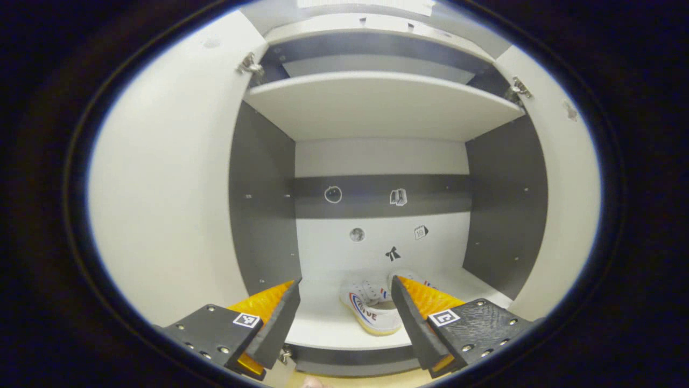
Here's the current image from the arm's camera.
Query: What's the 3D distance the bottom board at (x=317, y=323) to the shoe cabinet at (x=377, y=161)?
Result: It comes to 47 centimeters.
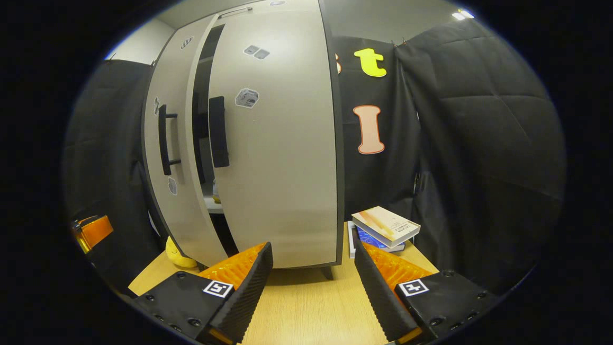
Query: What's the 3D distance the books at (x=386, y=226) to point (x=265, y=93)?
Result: It comes to 65 centimeters.
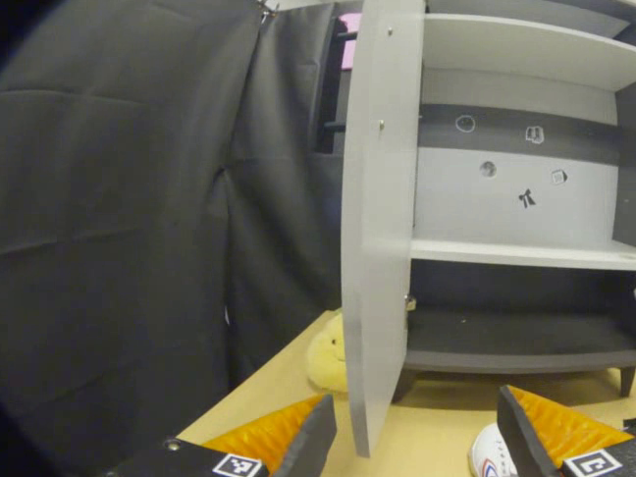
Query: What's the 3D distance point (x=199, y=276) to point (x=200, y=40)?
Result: It comes to 86 centimeters.
